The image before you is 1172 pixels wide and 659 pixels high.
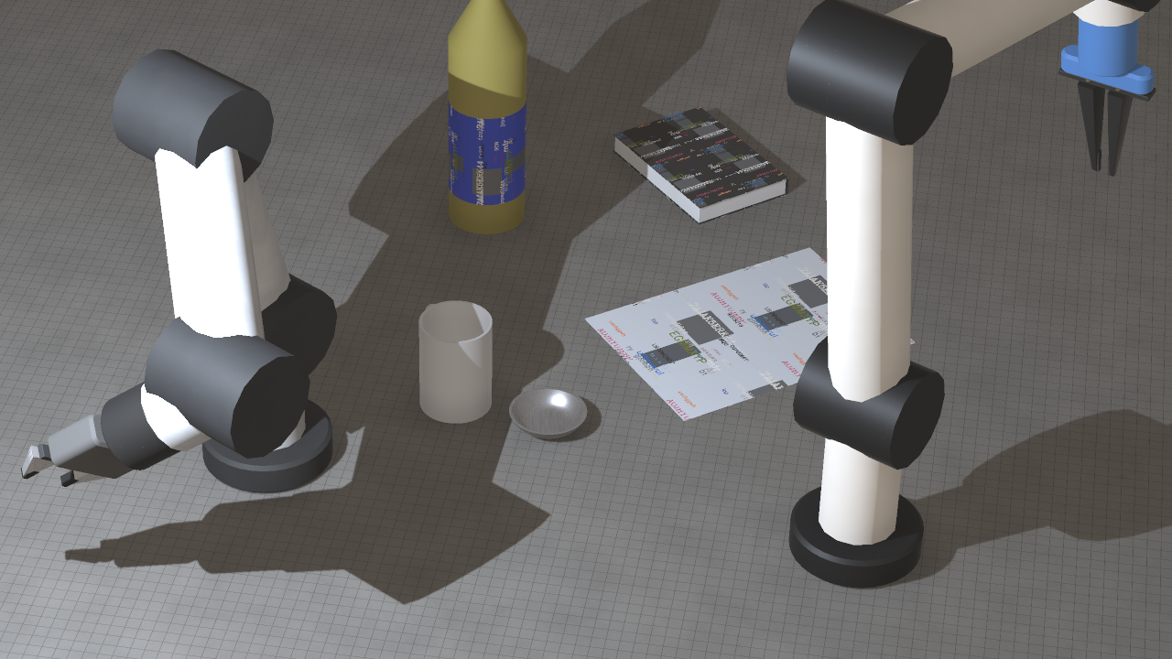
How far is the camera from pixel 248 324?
279.7 cm

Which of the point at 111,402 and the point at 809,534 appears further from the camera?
the point at 809,534

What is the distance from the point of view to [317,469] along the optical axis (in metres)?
3.15

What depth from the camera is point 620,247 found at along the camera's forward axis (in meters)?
3.51

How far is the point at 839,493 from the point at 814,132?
81.6 centimetres

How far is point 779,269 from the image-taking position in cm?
348.5

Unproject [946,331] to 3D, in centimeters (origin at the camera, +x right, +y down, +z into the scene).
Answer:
(39.6, 0.3, 339.5)

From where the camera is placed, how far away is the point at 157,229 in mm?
3522

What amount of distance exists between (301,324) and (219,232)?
0.846ft

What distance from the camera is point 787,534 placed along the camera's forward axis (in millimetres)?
3105

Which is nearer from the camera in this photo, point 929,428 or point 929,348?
point 929,428

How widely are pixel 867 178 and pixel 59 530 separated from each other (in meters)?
0.91

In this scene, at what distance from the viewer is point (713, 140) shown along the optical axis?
3.66 meters

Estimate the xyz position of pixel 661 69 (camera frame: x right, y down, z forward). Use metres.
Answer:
(0.094, -0.324, 3.836)

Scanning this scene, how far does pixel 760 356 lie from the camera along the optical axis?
10.988 feet

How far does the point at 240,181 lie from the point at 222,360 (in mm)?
188

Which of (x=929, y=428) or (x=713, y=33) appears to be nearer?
(x=929, y=428)
